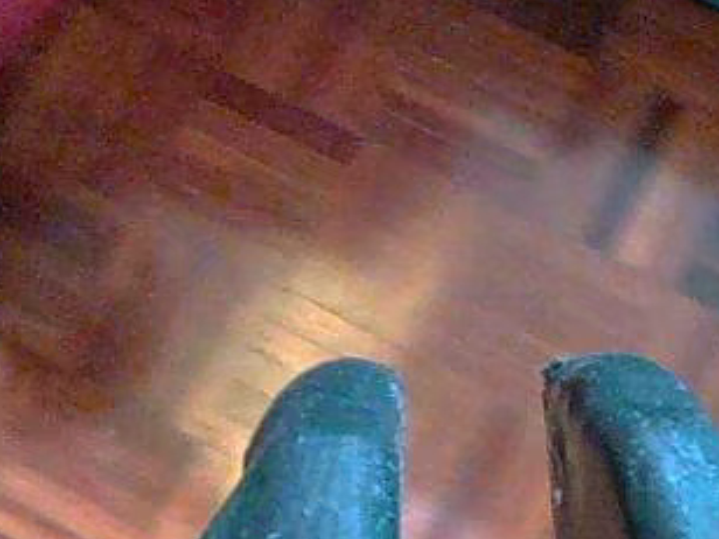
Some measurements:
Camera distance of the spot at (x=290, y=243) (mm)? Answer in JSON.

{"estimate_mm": 671}

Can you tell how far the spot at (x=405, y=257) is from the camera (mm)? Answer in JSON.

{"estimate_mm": 661}

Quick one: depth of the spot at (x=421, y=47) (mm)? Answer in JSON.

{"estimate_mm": 676}

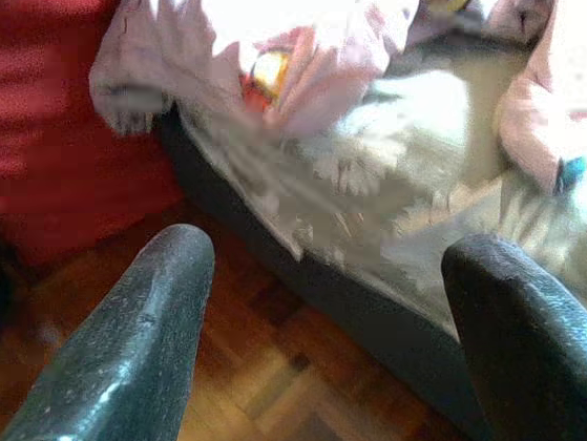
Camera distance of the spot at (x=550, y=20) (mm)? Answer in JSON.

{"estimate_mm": 336}

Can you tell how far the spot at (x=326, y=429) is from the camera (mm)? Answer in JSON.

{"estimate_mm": 604}

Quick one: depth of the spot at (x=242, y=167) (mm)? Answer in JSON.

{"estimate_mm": 544}

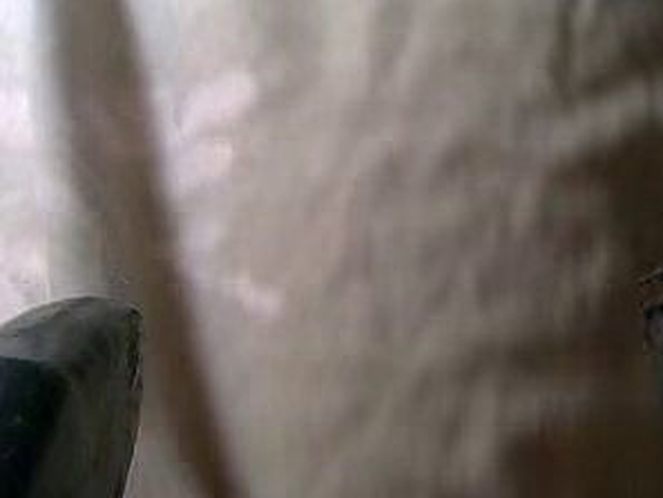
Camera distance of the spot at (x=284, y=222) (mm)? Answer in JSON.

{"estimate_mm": 175}

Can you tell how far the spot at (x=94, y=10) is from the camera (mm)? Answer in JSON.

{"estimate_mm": 234}

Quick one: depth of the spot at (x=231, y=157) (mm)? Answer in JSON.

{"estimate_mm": 190}

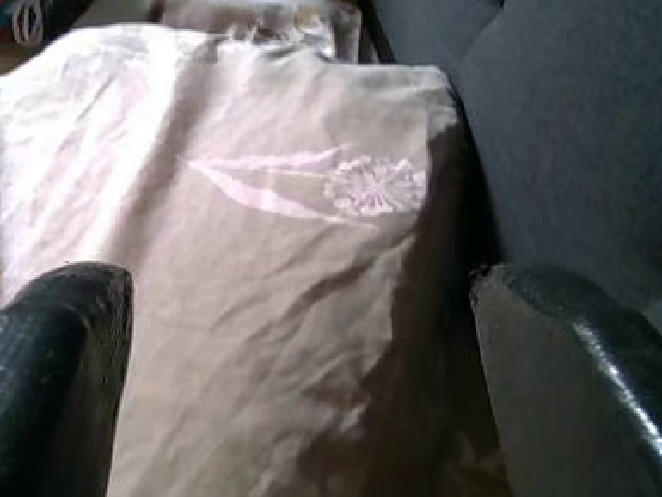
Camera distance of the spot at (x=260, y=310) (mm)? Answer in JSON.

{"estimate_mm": 323}

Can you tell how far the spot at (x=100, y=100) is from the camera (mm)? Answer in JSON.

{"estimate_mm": 479}

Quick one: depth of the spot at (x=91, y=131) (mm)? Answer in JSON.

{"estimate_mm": 448}

